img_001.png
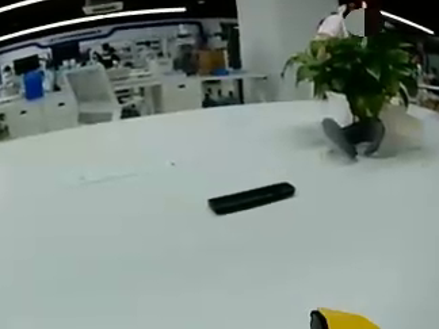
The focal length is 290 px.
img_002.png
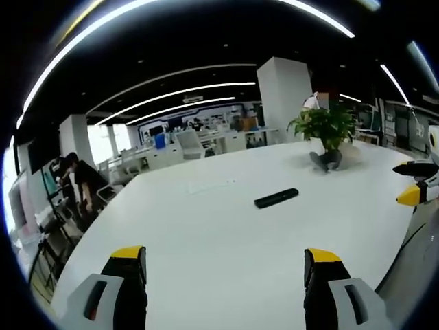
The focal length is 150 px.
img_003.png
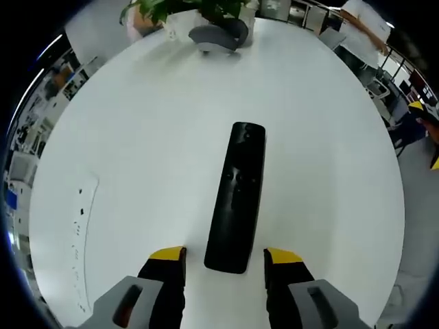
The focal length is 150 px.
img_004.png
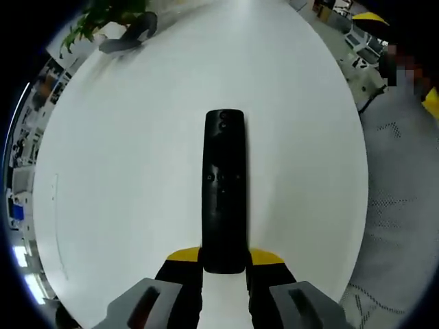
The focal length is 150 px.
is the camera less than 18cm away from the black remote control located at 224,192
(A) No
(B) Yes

(B) Yes

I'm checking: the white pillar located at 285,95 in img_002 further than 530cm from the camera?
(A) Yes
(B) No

(B) No

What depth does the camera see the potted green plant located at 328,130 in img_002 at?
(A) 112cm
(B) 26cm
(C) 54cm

(C) 54cm

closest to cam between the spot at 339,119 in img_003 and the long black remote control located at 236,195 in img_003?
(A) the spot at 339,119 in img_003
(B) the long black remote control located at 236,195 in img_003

(B) the long black remote control located at 236,195 in img_003

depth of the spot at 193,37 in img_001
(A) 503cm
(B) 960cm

(A) 503cm

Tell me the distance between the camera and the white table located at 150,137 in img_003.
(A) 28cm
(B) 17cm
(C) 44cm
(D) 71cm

(B) 17cm

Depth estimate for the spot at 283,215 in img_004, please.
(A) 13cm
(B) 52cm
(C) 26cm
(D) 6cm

(A) 13cm

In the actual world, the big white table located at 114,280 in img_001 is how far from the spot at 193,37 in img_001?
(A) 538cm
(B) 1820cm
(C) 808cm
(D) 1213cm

(A) 538cm

